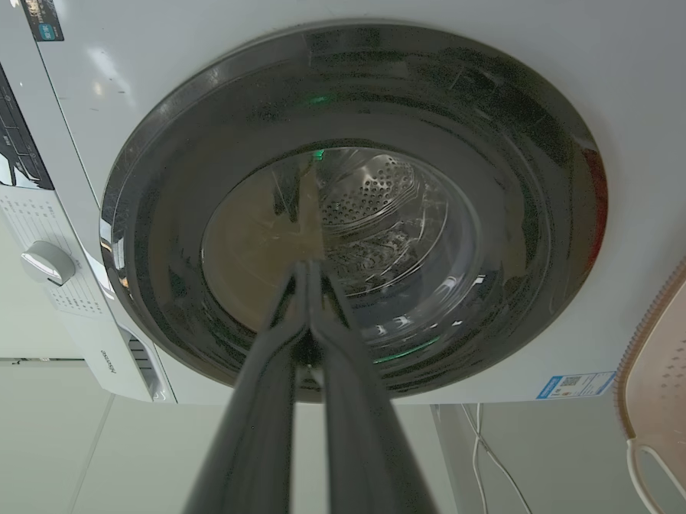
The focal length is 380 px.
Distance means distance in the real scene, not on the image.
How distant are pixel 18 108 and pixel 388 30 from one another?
325 mm

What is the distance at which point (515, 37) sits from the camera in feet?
0.99

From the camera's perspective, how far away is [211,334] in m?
0.45

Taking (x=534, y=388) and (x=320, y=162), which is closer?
(x=320, y=162)

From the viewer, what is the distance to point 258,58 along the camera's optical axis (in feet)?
0.80

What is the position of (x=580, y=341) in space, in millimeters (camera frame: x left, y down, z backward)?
(-336, 119, -568)

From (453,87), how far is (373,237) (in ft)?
0.70

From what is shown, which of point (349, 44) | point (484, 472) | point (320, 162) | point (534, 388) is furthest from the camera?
point (484, 472)

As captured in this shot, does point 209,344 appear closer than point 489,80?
No

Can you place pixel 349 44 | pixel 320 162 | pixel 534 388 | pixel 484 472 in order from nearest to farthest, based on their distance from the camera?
1. pixel 349 44
2. pixel 320 162
3. pixel 534 388
4. pixel 484 472

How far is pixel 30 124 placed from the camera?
309mm

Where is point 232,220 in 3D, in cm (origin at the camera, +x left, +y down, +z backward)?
(11.7, -3.9, -38.6)

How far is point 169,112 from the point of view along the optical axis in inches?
10.19

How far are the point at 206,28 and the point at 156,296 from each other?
0.877 feet

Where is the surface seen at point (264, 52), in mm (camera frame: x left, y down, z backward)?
(53, -138, -245)

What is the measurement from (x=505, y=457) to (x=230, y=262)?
1013mm

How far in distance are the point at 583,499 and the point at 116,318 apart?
92.0 cm

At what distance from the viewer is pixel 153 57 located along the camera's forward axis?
27.6 centimetres

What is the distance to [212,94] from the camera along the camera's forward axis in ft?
0.82

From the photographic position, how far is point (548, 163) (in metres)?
0.33

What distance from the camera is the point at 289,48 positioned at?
24.5cm

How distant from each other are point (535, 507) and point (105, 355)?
102.1 cm
